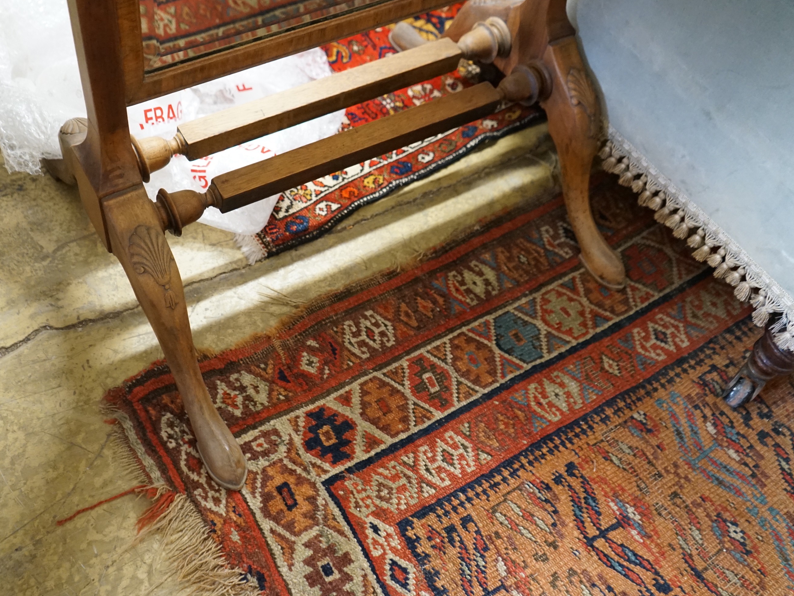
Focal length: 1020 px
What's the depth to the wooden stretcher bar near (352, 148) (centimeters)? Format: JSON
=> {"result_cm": 125.4}
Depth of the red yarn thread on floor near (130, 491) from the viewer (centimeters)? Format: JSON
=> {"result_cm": 116.1}
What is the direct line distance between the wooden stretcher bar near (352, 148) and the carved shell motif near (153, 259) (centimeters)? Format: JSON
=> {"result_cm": 29.1}
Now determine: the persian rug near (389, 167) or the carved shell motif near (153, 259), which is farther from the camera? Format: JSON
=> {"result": "persian rug"}
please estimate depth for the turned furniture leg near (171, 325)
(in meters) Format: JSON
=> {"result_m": 1.143}
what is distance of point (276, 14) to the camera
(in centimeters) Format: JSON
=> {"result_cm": 109.2}
